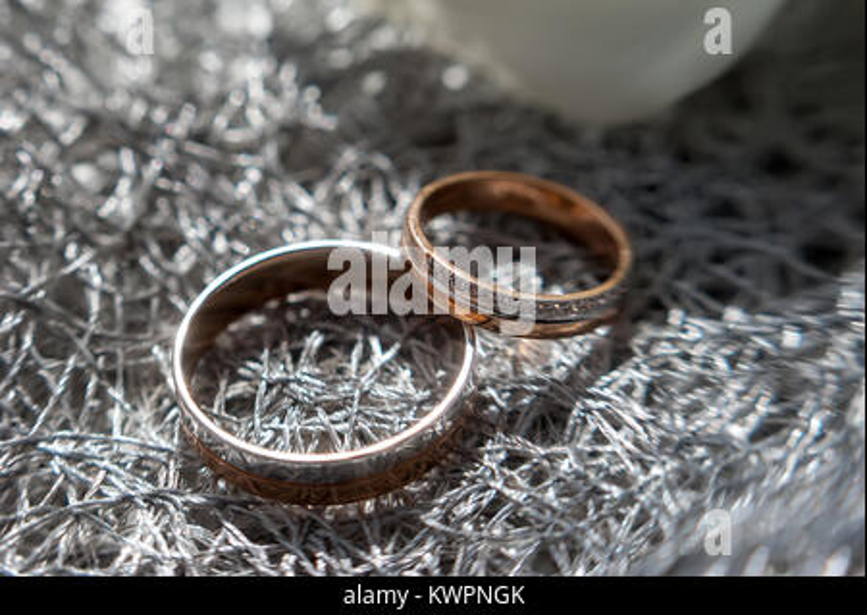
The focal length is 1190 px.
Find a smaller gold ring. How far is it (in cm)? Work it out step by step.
Pixel: (519, 303)
Edge pixels: (405, 222), (625, 284)
Size in the image = √((625 − 405)² + (284 − 222)²) = 229 px
Actual size ≈ 1.9 cm
Depth = focal length × actual size ÷ size in the image = 1190 × 1.9 ÷ 229 = 9.9 cm
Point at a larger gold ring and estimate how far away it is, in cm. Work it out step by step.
Pixel: (309, 465)
Edge pixels: (201, 295), (409, 481)
Size in the image = √((409 − 201)² + (481 − 295)²) = 279 px
Actual size ≈ 2.0 cm
Depth = focal length × actual size ÷ size in the image = 1190 × 2.0 ÷ 279 = 8.5 cm
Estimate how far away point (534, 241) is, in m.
0.11
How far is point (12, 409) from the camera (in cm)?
8.9
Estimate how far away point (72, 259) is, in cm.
9.9
